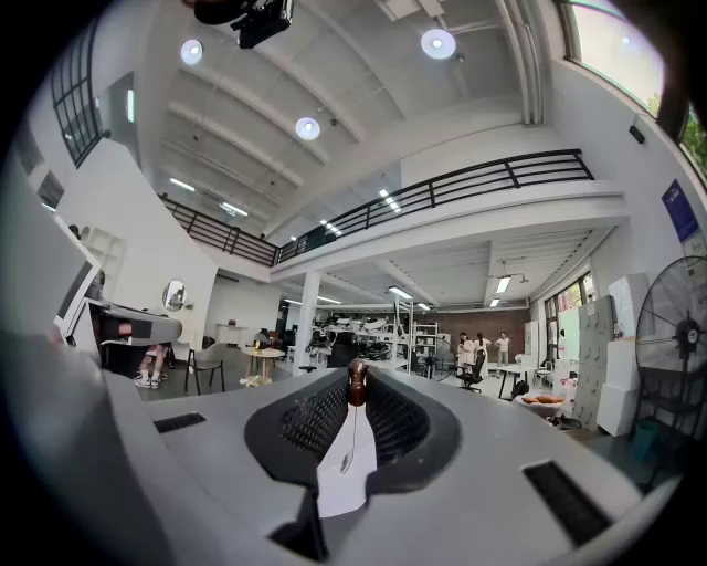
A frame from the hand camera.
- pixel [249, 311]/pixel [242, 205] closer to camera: pixel [249, 311]
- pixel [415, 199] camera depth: 2.97 metres
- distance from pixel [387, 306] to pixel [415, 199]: 2.15 metres
